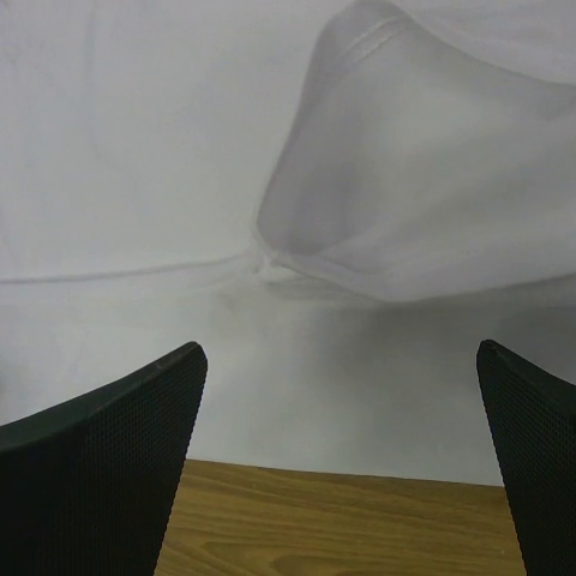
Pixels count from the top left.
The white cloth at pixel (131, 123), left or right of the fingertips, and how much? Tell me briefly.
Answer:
Maybe 9.2 cm to the left.
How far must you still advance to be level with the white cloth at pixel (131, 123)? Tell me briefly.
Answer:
About 10.8 cm along the axis.
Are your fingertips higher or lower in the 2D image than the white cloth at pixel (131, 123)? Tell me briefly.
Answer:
The fingertips are lower in the 2D image.
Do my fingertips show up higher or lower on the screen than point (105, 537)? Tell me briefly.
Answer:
In the image, the fingertips appear higher than point (105, 537).
